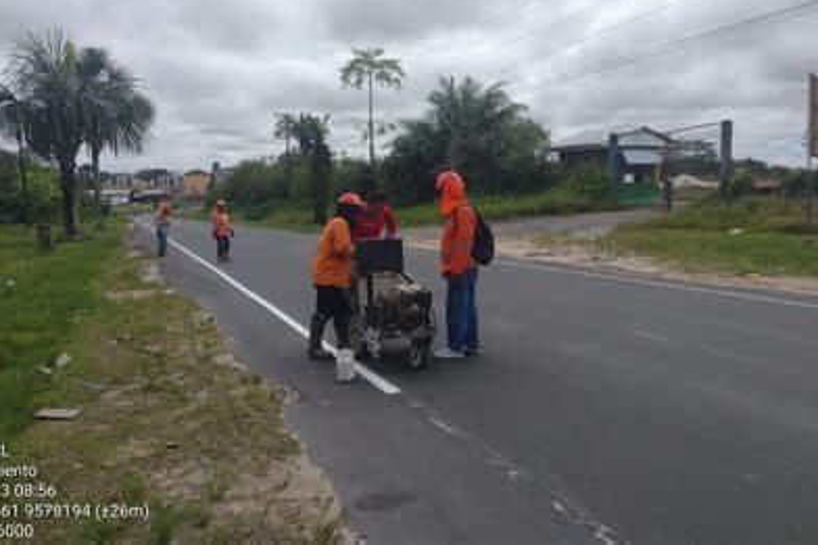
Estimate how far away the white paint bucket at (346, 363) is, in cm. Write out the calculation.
Endpoints: (345, 348), (346, 382)
True span ≈ 30.9 cm
Apparent span = √((346 - 345)² + (382 - 348)²) = 34 px
Focal length ≈ 820 px
Distance = focal length · true span / apparent span = 820 · 30.9 / 34 = 745.2 cm
